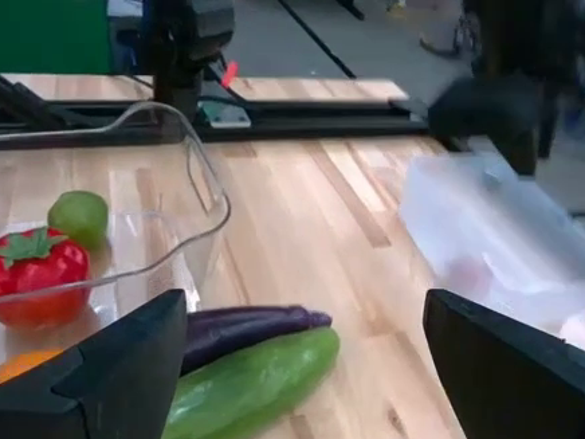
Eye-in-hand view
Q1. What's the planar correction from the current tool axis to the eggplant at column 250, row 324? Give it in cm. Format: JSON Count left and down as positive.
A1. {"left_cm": 2.9, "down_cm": 10.8}

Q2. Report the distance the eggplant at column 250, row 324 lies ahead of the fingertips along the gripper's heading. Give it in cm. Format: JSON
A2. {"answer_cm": 16.9}

